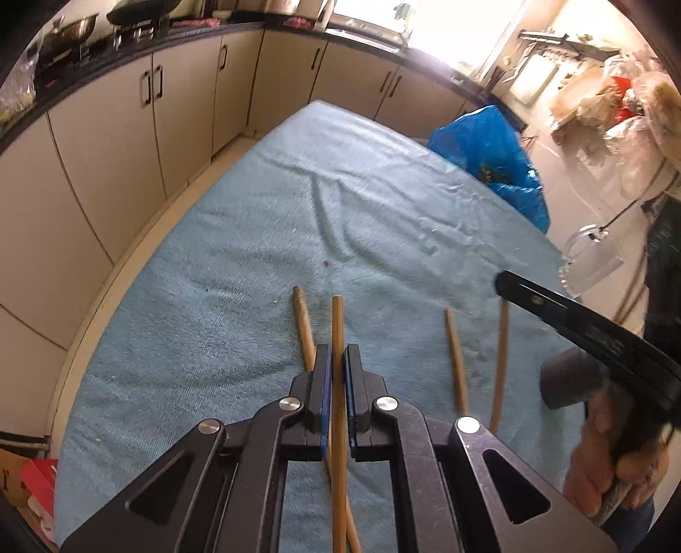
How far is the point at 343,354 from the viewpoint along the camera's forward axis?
0.118 meters

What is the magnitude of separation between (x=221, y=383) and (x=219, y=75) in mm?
1278

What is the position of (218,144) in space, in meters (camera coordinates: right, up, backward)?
(-0.656, 0.764, -1.176)

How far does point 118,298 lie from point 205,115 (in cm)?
88.7

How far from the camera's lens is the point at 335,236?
9.62 inches

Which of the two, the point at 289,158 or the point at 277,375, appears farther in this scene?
the point at 289,158

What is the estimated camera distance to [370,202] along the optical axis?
0.940 feet

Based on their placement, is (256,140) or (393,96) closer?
(393,96)

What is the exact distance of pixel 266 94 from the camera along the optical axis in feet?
3.826

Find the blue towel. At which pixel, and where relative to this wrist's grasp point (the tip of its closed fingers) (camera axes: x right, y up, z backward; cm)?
(340, 204), offset (0.3, 12.0, -13.9)

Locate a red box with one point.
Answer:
(38, 480)

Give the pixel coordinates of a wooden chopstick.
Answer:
(338, 323)

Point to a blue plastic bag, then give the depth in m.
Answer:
(493, 157), 0.612 m

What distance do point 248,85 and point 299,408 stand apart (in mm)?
1602

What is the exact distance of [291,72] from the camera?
103.1cm

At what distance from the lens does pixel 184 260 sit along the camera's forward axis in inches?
7.16

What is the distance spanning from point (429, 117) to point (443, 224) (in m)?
1.146

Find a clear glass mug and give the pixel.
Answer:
(589, 259)

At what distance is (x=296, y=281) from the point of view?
0.208 metres

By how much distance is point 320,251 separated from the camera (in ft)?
0.754

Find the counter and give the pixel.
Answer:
(37, 106)

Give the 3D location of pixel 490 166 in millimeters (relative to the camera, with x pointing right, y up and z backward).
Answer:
(470, 364, -648)

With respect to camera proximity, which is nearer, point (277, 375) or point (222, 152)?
point (277, 375)
